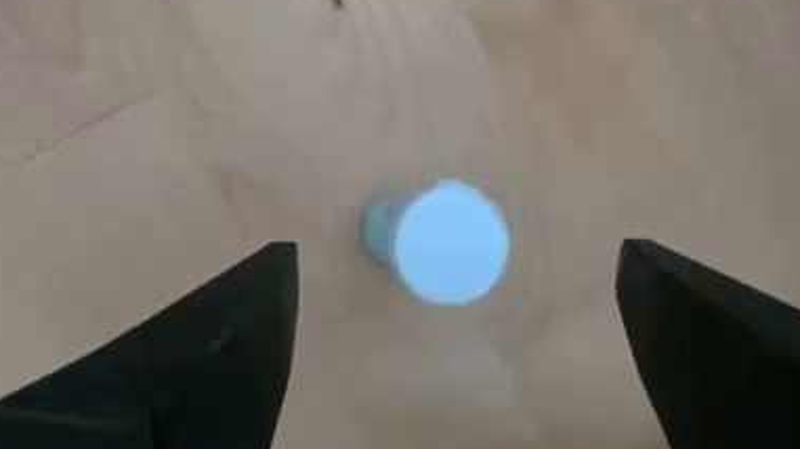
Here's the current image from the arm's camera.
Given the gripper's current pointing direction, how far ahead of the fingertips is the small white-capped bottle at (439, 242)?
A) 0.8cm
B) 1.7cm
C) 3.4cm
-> C) 3.4cm
